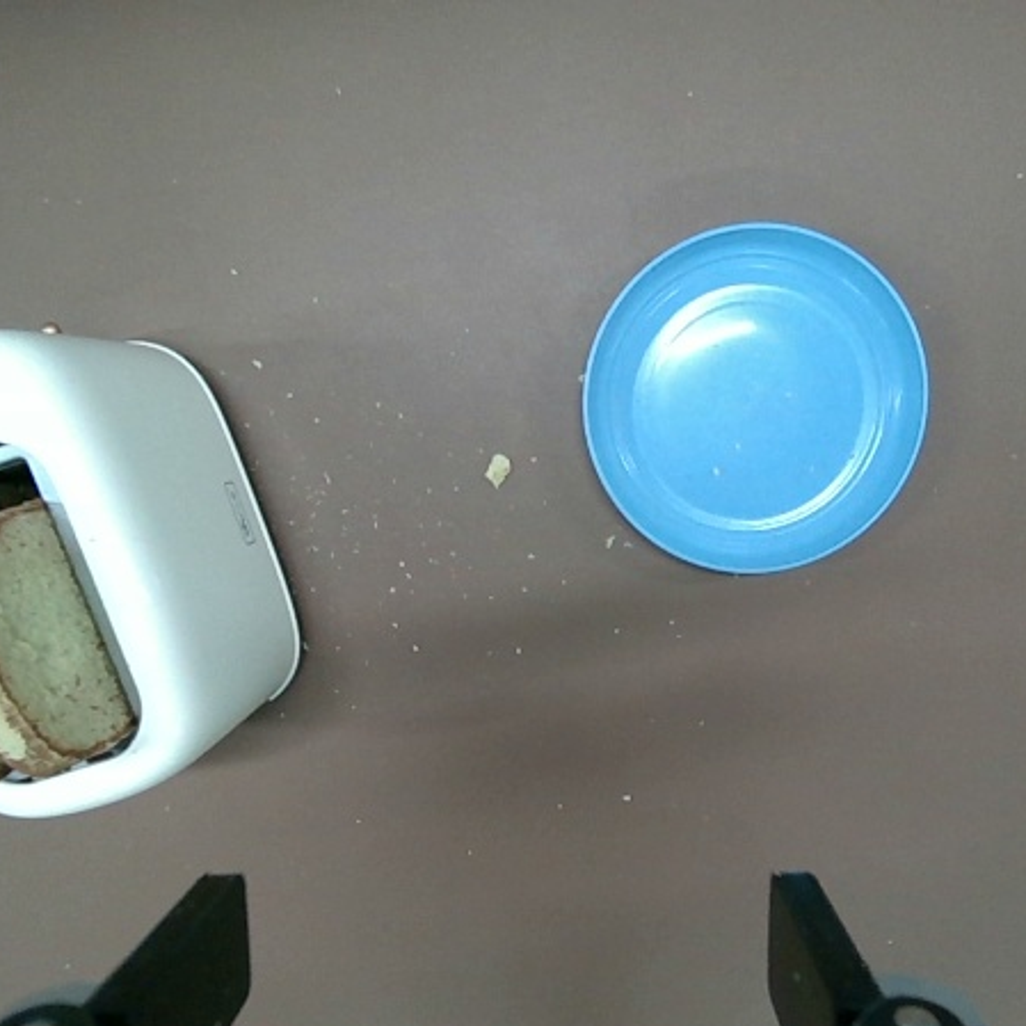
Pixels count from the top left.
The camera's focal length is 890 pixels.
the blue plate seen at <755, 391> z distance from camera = 52.0 centimeters
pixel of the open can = not in view
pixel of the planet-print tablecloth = not in the image
